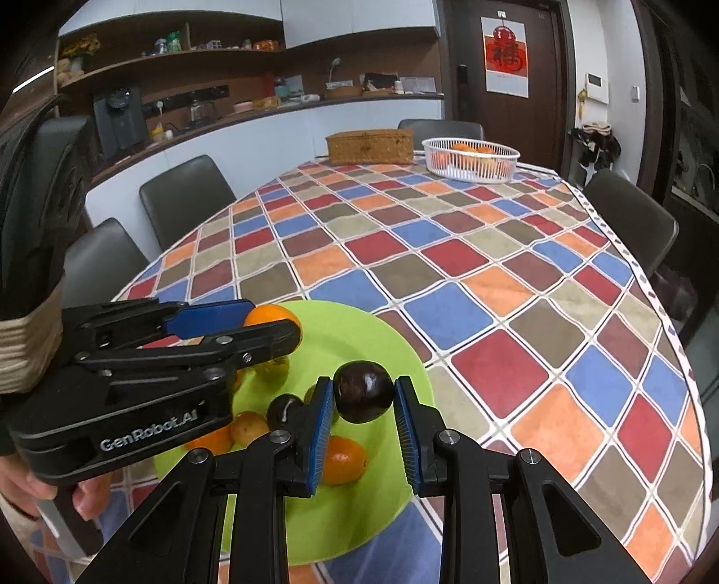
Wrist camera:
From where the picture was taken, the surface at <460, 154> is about 0.547 metres away.
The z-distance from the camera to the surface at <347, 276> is 0.315 metres.
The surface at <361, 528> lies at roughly 0.116 metres from the camera.
